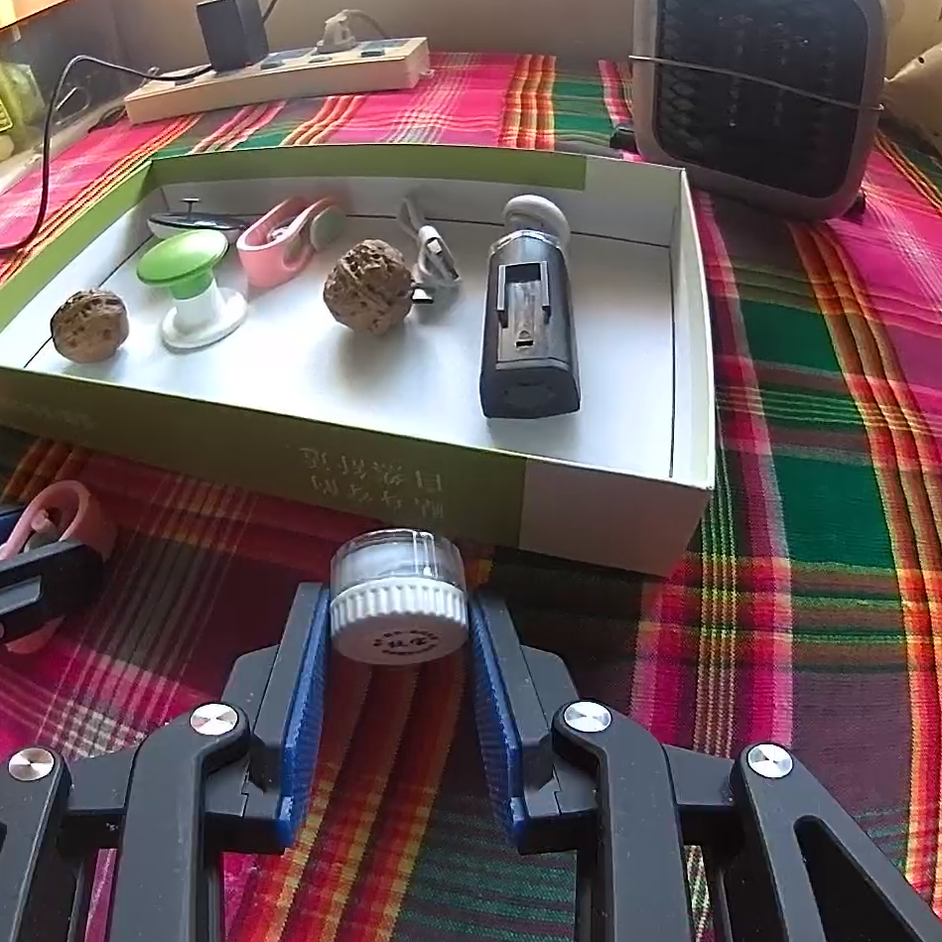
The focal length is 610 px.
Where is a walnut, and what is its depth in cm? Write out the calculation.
Position in the image: (371, 282)
Opposite edges: (349, 328), (394, 247)
Size in the image = sqrt((394 - 349)^2 + (328 - 247)^2) = 93 px
Real size: about 2.9 cm
Depth = focal length * real size / size in the image = 610 * 2.9 / 93 = 19.0 cm
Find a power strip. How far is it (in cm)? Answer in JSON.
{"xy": [382, 63], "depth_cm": 37.0}
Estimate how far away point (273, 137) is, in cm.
34.2
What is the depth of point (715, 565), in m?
0.13
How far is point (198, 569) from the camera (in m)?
0.15
